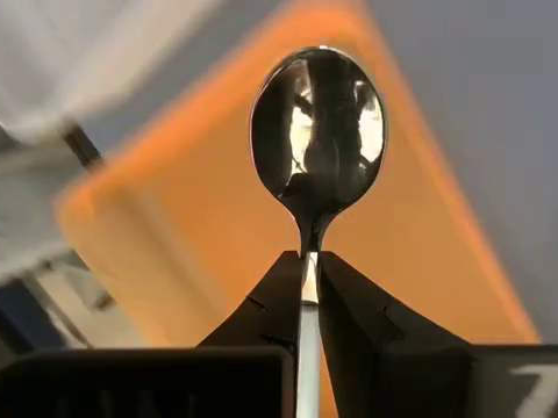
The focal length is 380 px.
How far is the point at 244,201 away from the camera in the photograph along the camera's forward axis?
23.7 centimetres

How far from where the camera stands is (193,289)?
0.26 m

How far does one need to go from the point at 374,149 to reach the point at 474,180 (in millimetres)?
117

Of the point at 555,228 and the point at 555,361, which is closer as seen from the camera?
the point at 555,361

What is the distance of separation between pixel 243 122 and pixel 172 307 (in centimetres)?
13.0

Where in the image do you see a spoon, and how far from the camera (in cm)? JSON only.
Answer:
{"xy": [316, 122], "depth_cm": 10.4}

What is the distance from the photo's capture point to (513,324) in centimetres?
21.3

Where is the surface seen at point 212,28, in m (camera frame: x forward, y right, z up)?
(0.201, -0.035, 0.096)

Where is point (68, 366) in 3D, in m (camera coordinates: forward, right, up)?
(0.034, -0.019, -0.014)

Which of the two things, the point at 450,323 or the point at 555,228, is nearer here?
the point at 555,228

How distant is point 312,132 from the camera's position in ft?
0.34

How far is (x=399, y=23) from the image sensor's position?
0.17 m

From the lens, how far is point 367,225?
0.22 meters

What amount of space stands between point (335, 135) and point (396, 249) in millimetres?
134

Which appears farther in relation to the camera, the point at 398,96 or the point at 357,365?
the point at 398,96

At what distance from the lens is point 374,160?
0.350 ft

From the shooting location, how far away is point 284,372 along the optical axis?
34mm

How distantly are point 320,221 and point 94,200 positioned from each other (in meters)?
0.16
